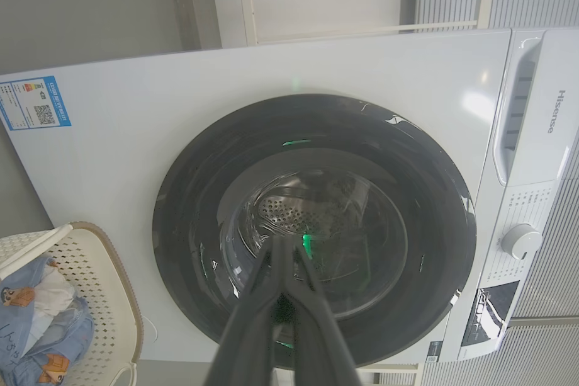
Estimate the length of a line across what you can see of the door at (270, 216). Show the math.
True size ≈ 45.6 cm
Edge pixels: (157, 198), (472, 250)
Apparent size = √((472 - 157)² + (250 - 198)²) = 319 px
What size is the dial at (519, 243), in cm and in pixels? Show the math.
True size ≈ 5.3 cm
Edge pixels: (511, 255), (532, 227)
Apparent size = √((532 - 511)² + (255 - 227)²) = 35 px
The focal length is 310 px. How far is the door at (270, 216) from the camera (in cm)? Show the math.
Distance from the camera = focal length × true size / apparent size = 310 × 45.6 / 319 = 44.3 cm
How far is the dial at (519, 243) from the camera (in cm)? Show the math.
Distance from the camera = focal length × true size / apparent size = 310 × 5.3 / 35 = 46.9 cm
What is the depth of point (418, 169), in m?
0.403
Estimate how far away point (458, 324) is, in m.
0.567
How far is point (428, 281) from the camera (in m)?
0.482
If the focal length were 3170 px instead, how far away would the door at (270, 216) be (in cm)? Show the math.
Distance from the camera = focal length × true size / apparent size = 3170 × 45.6 / 319 = 453.1 cm
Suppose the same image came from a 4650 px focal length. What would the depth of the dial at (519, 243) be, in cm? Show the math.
Distance from the camera = focal length × true size / apparent size = 4650 × 5.3 / 35 = 704.1 cm
